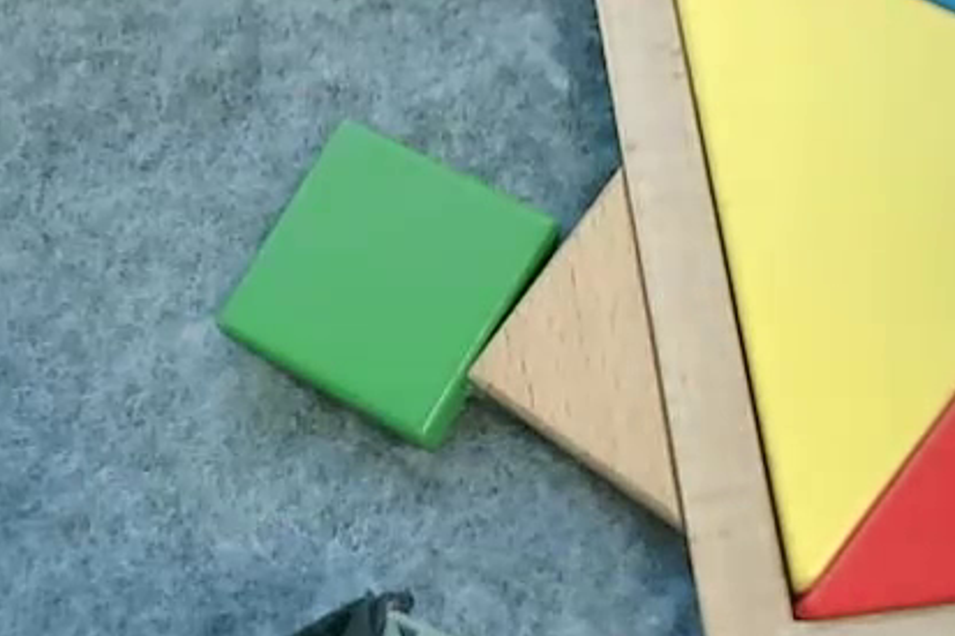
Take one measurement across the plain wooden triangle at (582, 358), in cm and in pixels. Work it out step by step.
Physical size ≈ 2.4 cm
Endpoints: (470, 377), (652, 347)
Apparent size = sqrt((652 - 470)^2 + (377 - 347)^2) = 184 px
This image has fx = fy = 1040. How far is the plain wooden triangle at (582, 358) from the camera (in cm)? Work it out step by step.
Depth = focal length * physical size / apparent size = 1040 * 2.4 / 184 = 13.6 cm
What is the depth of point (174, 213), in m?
0.168
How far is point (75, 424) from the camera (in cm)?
16.6
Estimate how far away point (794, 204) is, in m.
0.132
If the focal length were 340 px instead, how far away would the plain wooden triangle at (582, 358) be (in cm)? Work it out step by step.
Depth = focal length * physical size / apparent size = 340 * 2.4 / 184 = 4.4 cm
